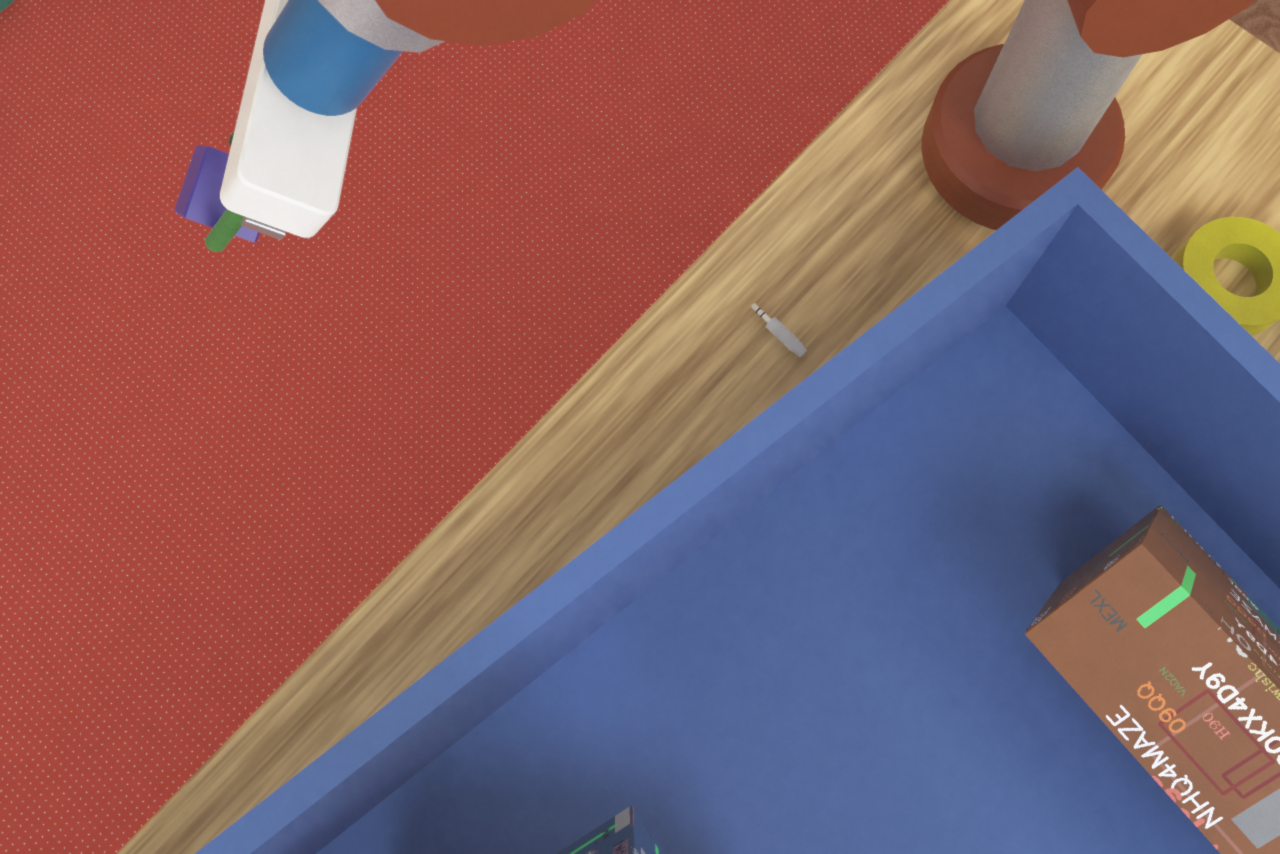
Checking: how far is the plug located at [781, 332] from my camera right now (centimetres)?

~65.1 centimeters.

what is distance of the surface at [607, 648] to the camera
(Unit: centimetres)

~60.5 centimeters.

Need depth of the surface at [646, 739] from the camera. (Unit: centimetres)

~59.1 centimeters.

